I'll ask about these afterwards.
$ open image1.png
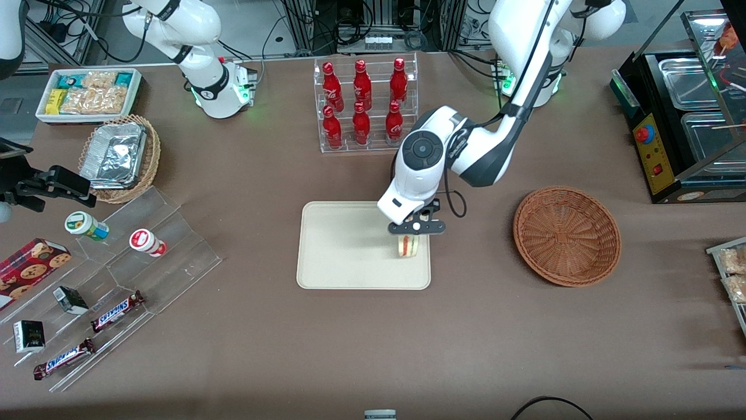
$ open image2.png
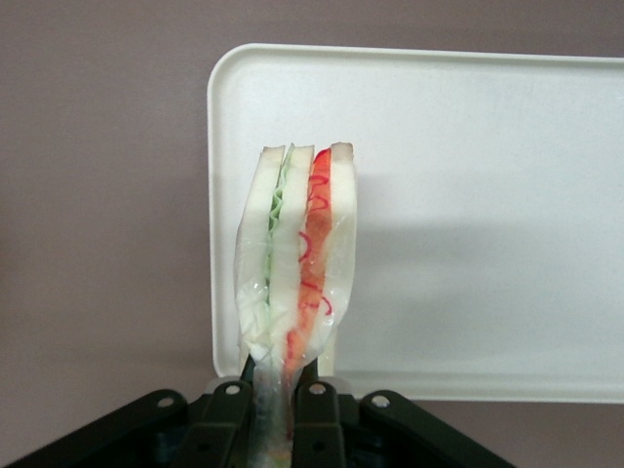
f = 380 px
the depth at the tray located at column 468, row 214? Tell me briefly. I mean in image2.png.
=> Depth: 290 mm.
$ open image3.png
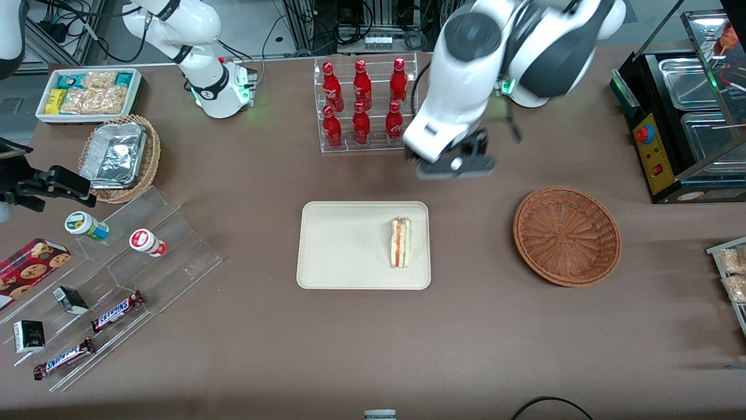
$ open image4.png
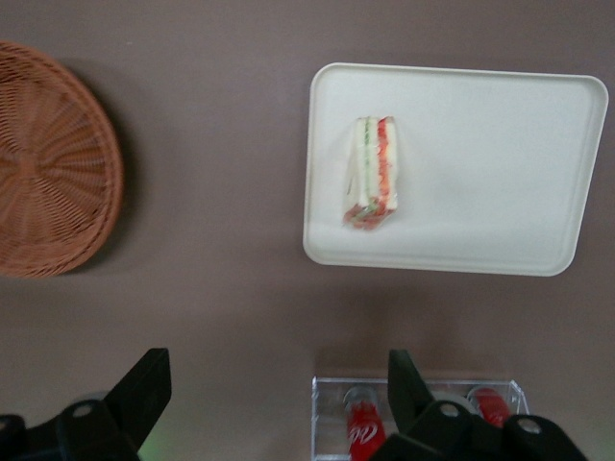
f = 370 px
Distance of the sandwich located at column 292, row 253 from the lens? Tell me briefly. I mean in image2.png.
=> The depth is 132 mm.
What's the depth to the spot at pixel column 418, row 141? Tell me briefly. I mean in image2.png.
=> It's roughly 279 mm from the lens.
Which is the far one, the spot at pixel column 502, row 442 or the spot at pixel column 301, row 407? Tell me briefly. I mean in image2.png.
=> The spot at pixel column 502, row 442 is the farther one.
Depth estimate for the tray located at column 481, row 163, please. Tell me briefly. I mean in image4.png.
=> Approximately 500 mm.
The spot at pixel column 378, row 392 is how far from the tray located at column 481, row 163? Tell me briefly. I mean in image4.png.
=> roughly 369 mm
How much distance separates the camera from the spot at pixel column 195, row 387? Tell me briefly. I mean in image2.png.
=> 318 mm or so.
